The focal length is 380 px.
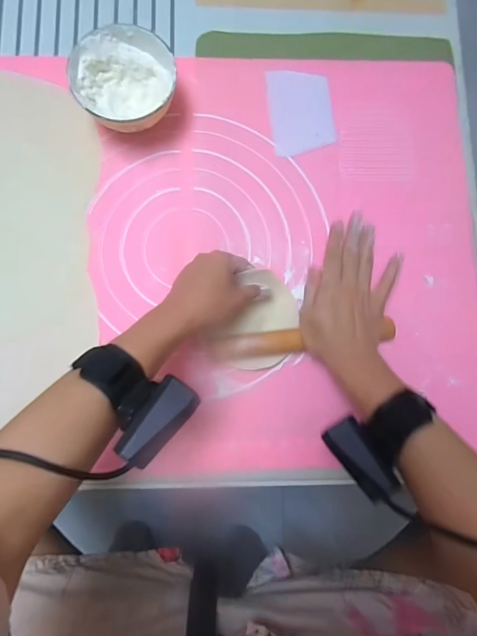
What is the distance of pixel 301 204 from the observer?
1.508 ft

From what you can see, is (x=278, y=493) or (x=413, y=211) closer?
(x=413, y=211)

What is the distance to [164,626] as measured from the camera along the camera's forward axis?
43.7cm

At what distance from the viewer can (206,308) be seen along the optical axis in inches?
13.38

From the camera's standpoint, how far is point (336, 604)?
44.6cm

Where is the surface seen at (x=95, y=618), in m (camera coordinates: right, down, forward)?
(-0.158, 0.327, 0.431)

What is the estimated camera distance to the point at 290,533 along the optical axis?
854 mm

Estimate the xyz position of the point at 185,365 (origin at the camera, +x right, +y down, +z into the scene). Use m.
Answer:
(-0.059, 0.051, 0.416)

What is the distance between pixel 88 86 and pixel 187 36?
0.160 m

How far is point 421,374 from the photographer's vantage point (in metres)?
0.446

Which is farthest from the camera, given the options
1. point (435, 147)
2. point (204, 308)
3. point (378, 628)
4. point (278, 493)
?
point (278, 493)

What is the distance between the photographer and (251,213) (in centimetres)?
45.7

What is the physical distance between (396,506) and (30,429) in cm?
29.3

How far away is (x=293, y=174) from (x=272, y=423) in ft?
0.992

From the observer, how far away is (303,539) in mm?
848

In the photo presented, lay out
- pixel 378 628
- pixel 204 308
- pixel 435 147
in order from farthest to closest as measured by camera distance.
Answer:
1. pixel 435 147
2. pixel 378 628
3. pixel 204 308

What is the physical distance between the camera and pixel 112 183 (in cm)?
44.9

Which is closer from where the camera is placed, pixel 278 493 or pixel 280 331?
pixel 280 331

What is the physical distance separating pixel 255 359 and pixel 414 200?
0.933 ft

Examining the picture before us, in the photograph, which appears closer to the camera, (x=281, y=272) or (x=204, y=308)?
(x=204, y=308)

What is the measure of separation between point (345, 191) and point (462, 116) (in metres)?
0.193

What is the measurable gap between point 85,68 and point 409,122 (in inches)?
15.66

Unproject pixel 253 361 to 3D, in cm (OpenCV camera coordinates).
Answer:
(1.7, 4.8, 43.3)
